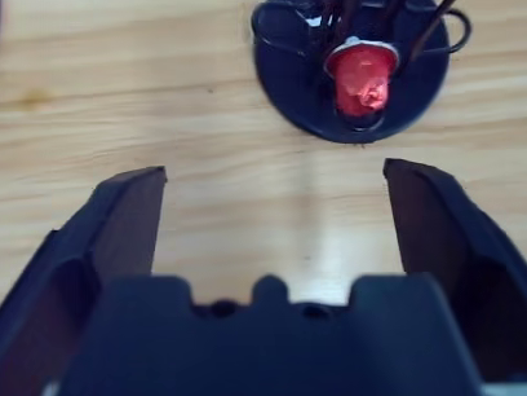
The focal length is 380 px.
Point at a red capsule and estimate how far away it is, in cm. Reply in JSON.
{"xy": [362, 82], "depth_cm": 18.1}
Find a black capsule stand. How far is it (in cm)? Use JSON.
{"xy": [291, 105], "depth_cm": 21.7}
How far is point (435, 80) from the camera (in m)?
0.219
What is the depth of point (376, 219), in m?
0.215
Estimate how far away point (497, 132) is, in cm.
22.3
